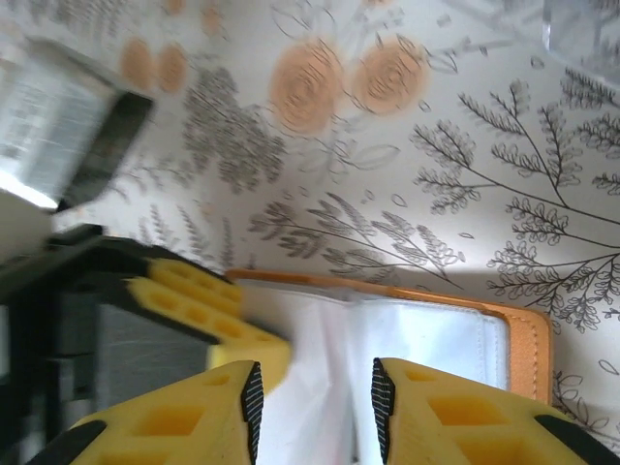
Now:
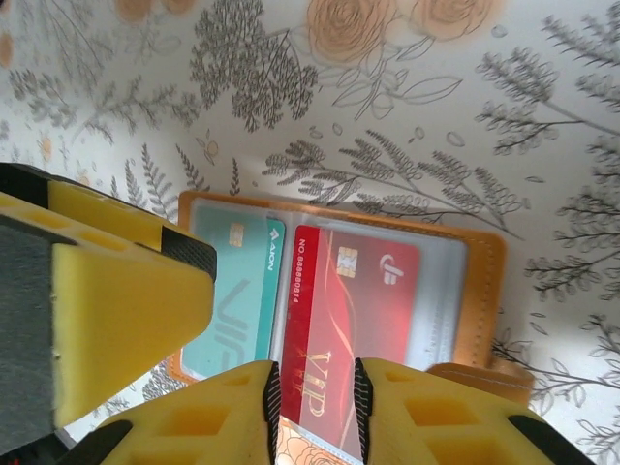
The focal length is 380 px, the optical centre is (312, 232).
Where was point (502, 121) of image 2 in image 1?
[435, 184]
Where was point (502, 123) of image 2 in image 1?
[435, 186]
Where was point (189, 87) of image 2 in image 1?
[184, 155]
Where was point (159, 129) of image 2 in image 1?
[164, 191]
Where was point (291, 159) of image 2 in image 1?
[270, 218]
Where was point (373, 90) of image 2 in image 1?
[329, 158]
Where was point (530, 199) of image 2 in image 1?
[464, 252]
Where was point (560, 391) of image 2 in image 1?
hidden
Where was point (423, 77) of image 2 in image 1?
[368, 147]
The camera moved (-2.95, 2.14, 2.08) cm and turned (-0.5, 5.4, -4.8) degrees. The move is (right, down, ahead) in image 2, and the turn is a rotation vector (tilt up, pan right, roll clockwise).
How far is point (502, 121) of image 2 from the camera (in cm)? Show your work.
In image 1: (435, 184)
Lens distortion: small
With the camera's turn undone = (435, 184) rotated by (0.5, -5.4, 4.8) degrees = (400, 191)
Disparity in x = 400 − 502 = -102 px
Pixels from centre = 400 − 312 = 88 px
Depth = (focal length × move right − pixels from centre × move ahead) ÷ disparity = (380 × (-2.95) − 88 × 2.08) ÷ (-102) = (-1121 − 183.04) ÷ (-102) = -1304.04 ÷ (-102) = 12.8 cm
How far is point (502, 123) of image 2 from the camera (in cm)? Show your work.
In image 1: (435, 186)
Lens distortion: small
With the camera's turn undone = (435, 186) rotated by (0.5, -5.4, 4.8) degrees = (400, 193)
Disparity in x = 400 − 502 = -102 px
Pixels from centre = 400 − 312 = 88 px
Depth = (focal length × move right − pixels from centre × move ahead) ÷ disparity = (380 × (-2.95) − 88 × 2.08) ÷ (-102) = (-1121 − 183.04) ÷ (-102) = -1304.04 ÷ (-102) = 12.8 cm
